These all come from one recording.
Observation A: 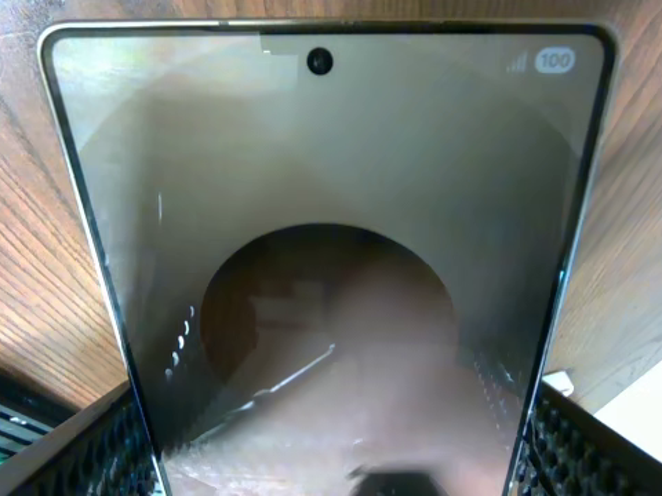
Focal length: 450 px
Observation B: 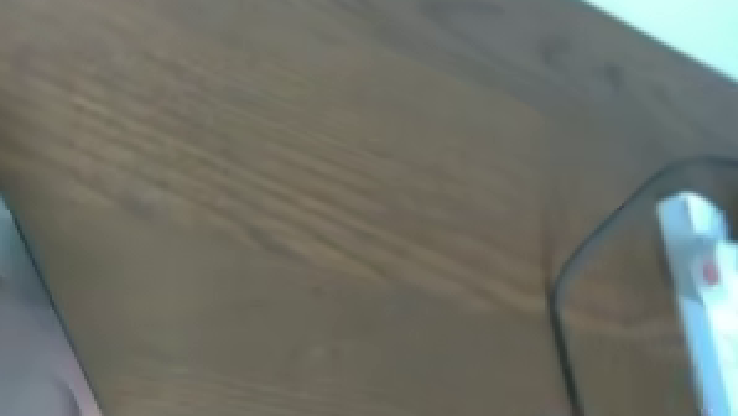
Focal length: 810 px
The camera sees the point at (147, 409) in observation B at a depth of 15.0 inches.
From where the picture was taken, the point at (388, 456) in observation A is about 3.7 inches away.
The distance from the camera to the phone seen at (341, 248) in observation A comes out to 2.9 inches.
